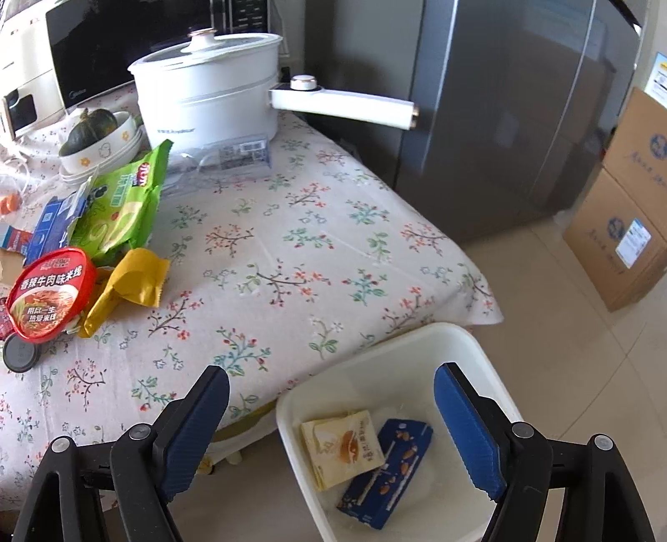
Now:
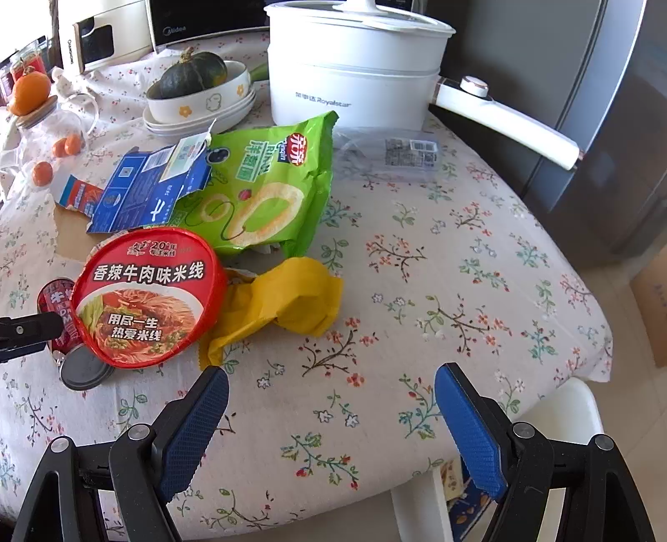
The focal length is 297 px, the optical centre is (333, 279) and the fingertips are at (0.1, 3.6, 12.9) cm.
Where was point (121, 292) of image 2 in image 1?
[35, 293]
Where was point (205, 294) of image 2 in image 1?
[79, 284]
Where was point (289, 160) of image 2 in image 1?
[139, 184]
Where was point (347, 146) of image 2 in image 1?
[202, 163]
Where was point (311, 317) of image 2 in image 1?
[144, 290]
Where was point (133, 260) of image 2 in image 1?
[43, 273]
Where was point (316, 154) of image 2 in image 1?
[152, 174]
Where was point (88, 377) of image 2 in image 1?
[24, 362]
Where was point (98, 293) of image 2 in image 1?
[22, 297]
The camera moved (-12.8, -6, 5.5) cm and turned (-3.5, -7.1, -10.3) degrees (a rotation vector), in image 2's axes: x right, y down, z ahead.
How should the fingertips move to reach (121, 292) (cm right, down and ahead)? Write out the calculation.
Match in image 1: (35, 293)
Lens distortion: too large to triangulate
Depth by eye ≈ 17.0 cm
Right of the camera ≈ -14.9 cm
Down from the camera ≈ 0.9 cm
Offset = (right, down, depth) − fingertips = (-14.9, 0.9, 17.0) − (0.1, 3.6, 12.9) = (-15.0, -2.7, 4.1) cm
Would closing now pinch that exact spot? no
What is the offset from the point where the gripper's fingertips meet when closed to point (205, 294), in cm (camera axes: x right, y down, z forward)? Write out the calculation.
Match in image 1: (79, 284)
Lens distortion: too large to triangulate
Depth by eye ≈ 18.0 cm
Right of the camera ≈ -8.3 cm
Down from the camera ≈ 1.0 cm
Offset = (right, down, depth) − fingertips = (-8.3, 1.0, 18.0) − (0.1, 3.6, 12.9) = (-8.4, -2.6, 5.1) cm
Would closing now pinch that exact spot? no
